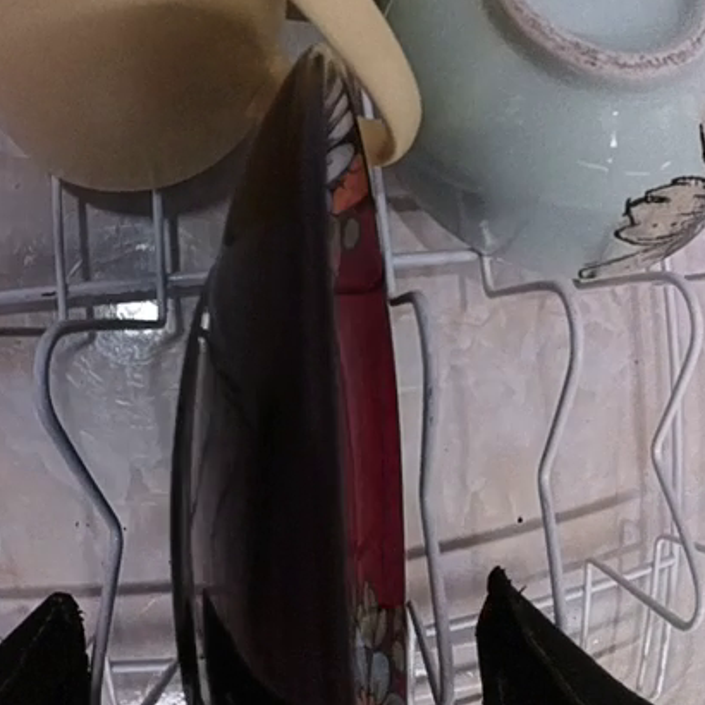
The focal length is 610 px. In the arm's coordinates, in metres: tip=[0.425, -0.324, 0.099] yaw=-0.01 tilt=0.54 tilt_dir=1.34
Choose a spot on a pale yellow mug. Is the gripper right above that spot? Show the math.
Pale yellow mug: at (112, 31)
Going straight down, the gripper lands at: (243, 506)
Error right in the picture: about -0.027 m
Error up in the picture: about 0.097 m
Picture right, in the arm's axes = (cos(yaw), sin(yaw)) = (cos(-0.01), sin(-0.01)) = (1.000, -0.010)
Picture up, in the arm's axes = (-sin(yaw), cos(yaw)) = (0.010, 1.000)
Move = error right * picture right + error up * picture up = -0.027 * (1.000, -0.010) + 0.097 * (0.010, 1.000) = (-0.026, 0.097) m
Target = tip + move = (0.425, -0.324) + (-0.026, 0.097) = (0.399, -0.227) m
Length of the move = sqrt((-0.026)^2 + 0.097^2) = 0.100 m
Lined up (within 0.02 m)? 0.100 >= 0.02, so no
